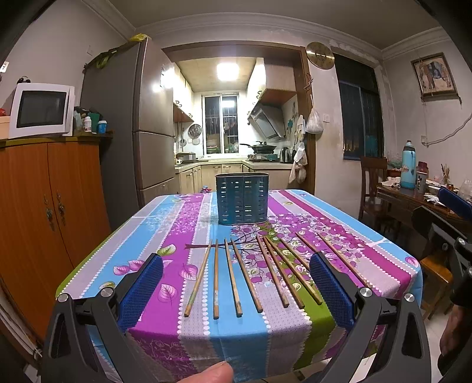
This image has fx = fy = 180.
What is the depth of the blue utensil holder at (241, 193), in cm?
51.1
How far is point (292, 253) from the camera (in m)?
0.357
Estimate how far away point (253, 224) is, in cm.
51.8
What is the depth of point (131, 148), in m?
0.907
